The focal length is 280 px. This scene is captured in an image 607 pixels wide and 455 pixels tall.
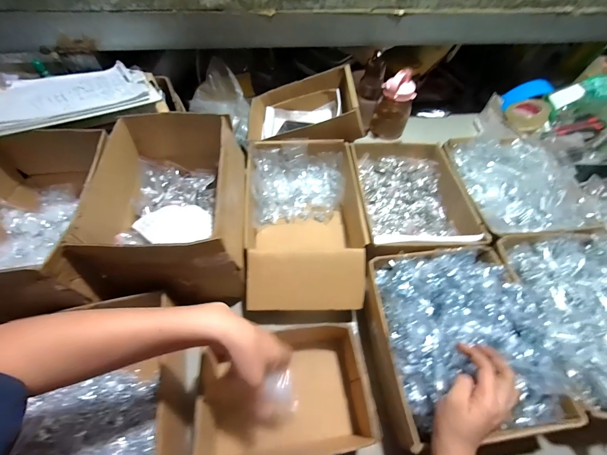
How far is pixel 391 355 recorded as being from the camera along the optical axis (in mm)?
442

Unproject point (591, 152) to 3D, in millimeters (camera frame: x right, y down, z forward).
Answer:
(939, -245, 895)

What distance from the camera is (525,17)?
74.0 cm

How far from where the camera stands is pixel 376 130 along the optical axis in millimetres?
912

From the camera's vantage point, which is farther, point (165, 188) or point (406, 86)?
point (406, 86)

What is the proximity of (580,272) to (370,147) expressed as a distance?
510 mm

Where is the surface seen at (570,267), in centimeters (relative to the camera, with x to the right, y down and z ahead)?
(52.5, 7.8, 54.2)

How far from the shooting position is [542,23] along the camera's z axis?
2.503 ft

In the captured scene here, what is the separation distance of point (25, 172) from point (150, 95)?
316 mm

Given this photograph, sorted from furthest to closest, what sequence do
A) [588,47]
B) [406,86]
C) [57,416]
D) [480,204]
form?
1. [588,47]
2. [406,86]
3. [480,204]
4. [57,416]

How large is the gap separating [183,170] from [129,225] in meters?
0.196

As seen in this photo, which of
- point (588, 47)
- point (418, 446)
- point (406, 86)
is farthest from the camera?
point (588, 47)

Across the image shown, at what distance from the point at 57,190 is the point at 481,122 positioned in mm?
1243

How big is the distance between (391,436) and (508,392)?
0.221 metres

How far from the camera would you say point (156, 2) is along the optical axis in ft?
2.028

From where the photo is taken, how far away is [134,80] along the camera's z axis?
0.662 metres

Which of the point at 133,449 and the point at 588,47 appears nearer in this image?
the point at 133,449

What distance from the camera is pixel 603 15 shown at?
0.775 metres

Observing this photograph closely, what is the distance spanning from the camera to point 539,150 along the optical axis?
693mm

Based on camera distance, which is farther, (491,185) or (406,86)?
(406,86)

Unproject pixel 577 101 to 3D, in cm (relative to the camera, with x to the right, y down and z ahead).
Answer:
(80.7, -37.2, 81.1)

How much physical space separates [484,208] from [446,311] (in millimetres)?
316

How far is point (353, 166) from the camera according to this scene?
666mm
